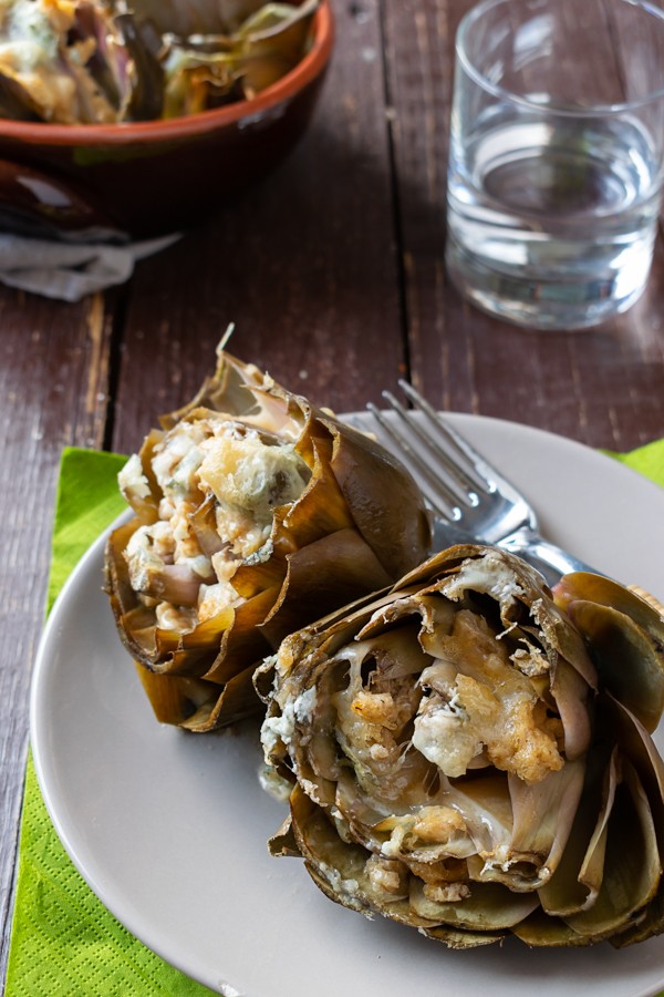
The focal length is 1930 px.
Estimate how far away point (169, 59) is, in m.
0.62
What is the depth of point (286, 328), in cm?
64.1
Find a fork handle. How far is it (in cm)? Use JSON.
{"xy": [543, 555], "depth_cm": 50.7}
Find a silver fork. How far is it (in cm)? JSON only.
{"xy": [467, 489], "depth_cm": 53.0}
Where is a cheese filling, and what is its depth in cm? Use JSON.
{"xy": [206, 515], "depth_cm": 46.9}
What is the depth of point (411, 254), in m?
0.67
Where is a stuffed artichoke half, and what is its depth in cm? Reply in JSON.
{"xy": [248, 538], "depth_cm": 46.1}
